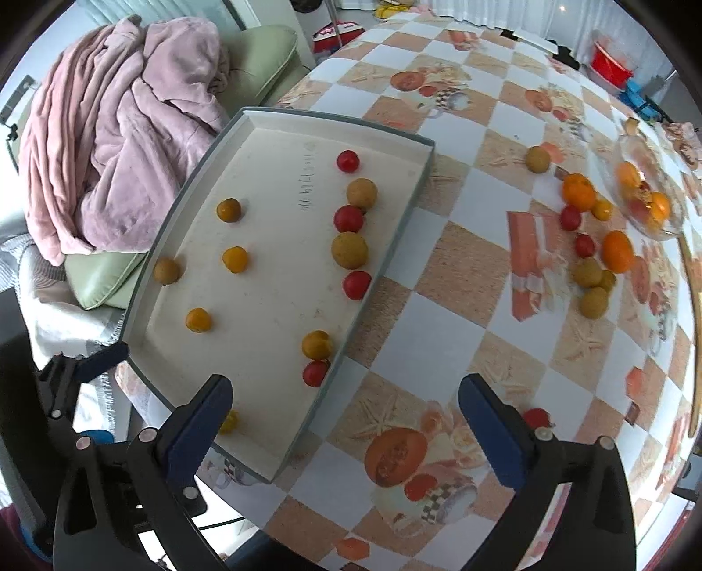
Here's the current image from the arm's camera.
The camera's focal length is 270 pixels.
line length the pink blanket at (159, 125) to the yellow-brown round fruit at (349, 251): 20.0 in
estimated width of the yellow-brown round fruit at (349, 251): 1.0 in
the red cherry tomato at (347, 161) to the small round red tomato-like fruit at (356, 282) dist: 4.1 in
